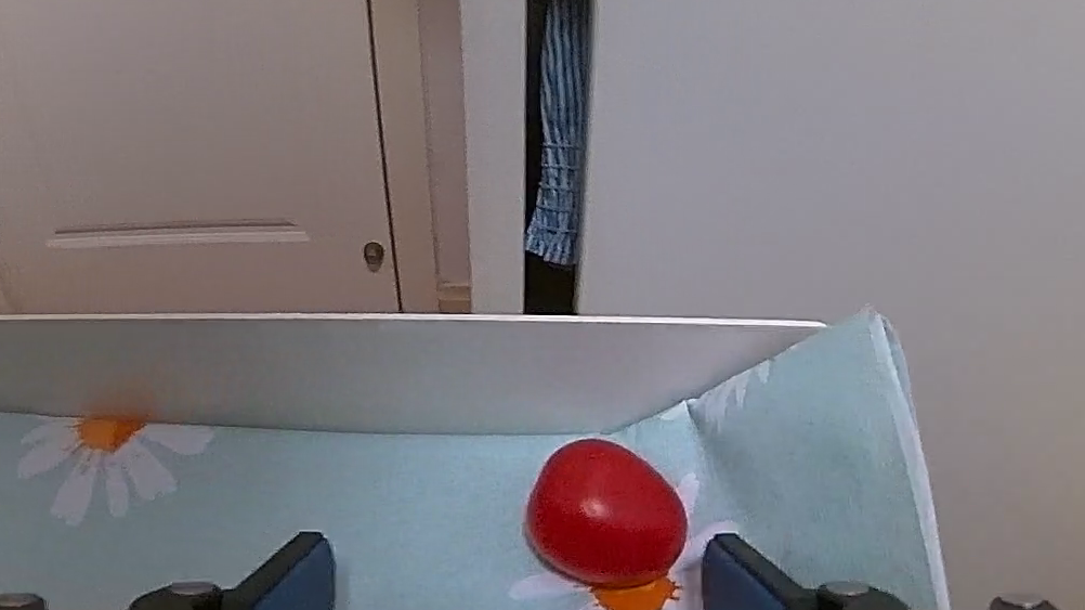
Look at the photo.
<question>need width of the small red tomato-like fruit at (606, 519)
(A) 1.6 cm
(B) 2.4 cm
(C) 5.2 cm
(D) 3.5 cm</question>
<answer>D</answer>
